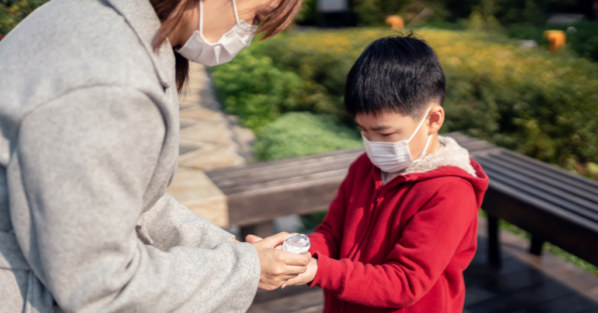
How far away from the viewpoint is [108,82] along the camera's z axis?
0.85 meters

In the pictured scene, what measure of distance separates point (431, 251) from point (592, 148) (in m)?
4.37

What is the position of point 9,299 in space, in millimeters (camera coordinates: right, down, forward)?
(-589, 290, 951)

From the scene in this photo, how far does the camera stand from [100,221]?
33.8 inches

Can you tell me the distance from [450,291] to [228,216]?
1.37 metres

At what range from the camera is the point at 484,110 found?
16.6ft

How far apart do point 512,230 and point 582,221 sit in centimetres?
191

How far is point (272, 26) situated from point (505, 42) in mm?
7672

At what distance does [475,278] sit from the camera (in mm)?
3043

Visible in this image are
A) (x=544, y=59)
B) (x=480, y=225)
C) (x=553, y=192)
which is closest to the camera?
(x=553, y=192)

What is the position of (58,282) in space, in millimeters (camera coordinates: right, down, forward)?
(-459, 240, 890)

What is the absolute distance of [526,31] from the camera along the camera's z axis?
1146 centimetres

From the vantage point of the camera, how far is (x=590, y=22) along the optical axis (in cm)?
1347

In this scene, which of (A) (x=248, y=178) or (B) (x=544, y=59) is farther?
(B) (x=544, y=59)

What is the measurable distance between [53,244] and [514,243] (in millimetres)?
3382

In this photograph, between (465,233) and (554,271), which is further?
(554,271)

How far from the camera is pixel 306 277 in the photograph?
1.48 m

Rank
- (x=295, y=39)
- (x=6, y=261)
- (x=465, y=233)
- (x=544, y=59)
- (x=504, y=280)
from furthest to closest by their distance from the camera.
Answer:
(x=295, y=39), (x=544, y=59), (x=504, y=280), (x=465, y=233), (x=6, y=261)

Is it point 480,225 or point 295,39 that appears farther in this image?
point 295,39

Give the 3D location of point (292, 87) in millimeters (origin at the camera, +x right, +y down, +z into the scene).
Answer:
(-87, -894, 6043)

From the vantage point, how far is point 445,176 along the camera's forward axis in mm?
1535

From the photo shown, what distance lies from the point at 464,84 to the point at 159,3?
4604 mm

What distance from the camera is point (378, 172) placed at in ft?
5.74
